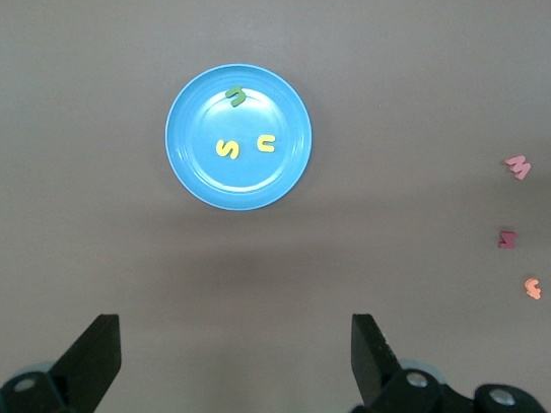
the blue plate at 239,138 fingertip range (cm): 40.0
